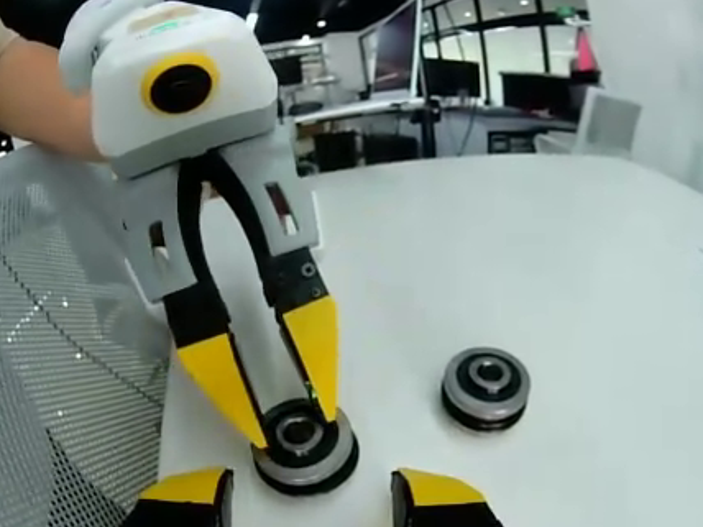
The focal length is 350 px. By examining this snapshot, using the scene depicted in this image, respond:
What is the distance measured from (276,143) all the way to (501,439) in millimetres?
170

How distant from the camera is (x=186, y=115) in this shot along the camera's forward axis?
115mm

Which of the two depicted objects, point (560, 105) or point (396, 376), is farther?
point (560, 105)

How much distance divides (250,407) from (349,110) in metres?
0.621

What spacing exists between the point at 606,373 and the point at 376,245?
220 millimetres

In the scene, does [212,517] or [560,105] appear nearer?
[212,517]

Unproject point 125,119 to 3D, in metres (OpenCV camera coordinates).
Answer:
(-0.081, -0.057, 0.102)

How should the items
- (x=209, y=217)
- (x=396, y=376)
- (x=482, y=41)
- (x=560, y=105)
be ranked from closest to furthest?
(x=396, y=376), (x=209, y=217), (x=560, y=105), (x=482, y=41)

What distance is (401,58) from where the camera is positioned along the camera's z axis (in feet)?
2.192

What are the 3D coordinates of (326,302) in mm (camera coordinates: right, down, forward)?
(-10, 15, 132)

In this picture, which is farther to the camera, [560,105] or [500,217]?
[560,105]

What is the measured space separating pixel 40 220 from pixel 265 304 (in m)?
0.190

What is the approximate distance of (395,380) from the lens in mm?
173

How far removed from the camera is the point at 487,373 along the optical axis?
0.476 ft

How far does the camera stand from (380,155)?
263.4 cm

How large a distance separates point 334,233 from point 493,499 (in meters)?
0.280

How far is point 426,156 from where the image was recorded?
84.7 centimetres

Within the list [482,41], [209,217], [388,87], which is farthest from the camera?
[482,41]

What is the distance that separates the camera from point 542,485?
108 mm

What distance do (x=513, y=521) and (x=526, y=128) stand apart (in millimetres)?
2140

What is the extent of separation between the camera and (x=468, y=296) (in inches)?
9.26

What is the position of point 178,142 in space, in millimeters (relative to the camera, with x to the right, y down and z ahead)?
(-70, -53, 126)

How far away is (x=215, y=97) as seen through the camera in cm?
11.6
